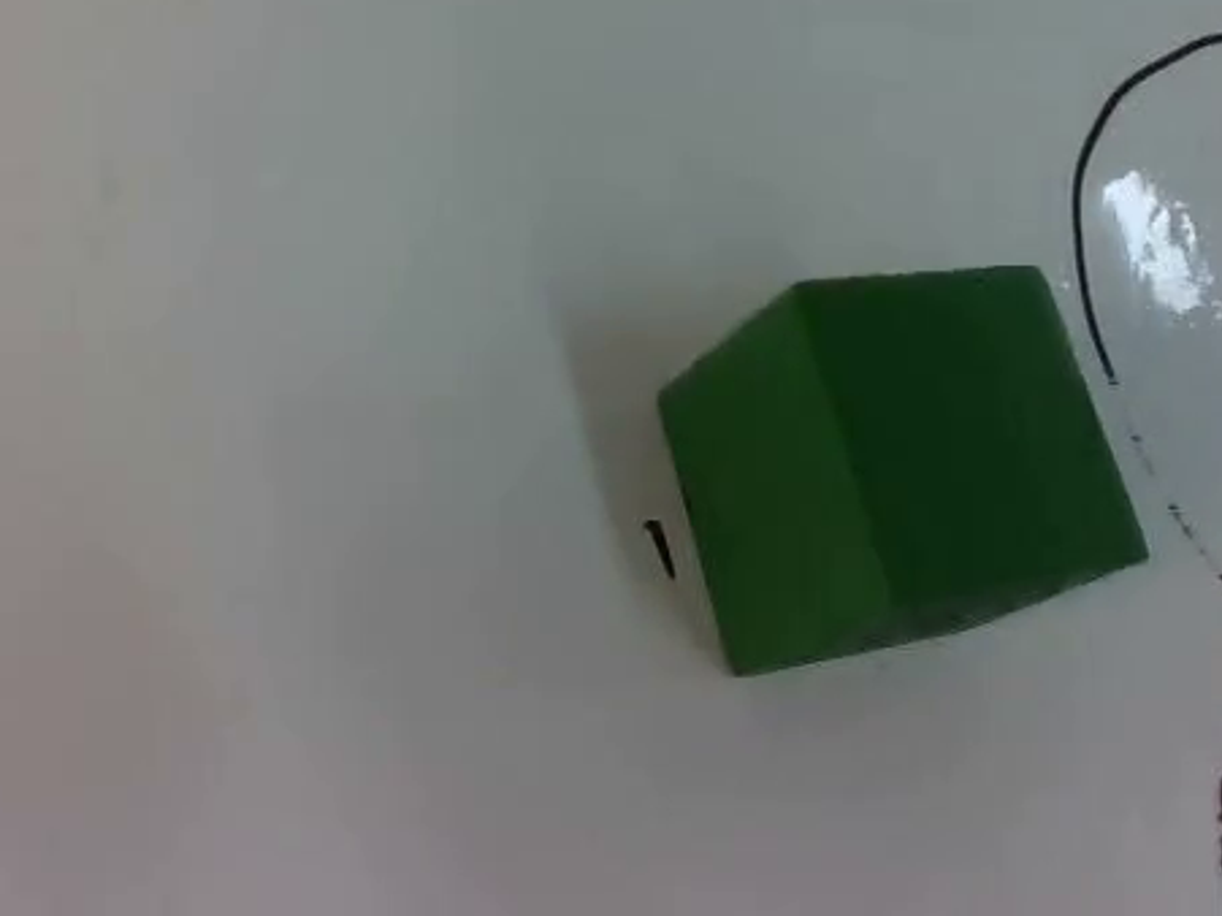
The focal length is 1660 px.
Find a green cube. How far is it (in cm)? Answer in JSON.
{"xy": [900, 464], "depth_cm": 23.5}
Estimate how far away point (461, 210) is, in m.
0.29
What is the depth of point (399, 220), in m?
0.28
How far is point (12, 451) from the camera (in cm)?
23.7
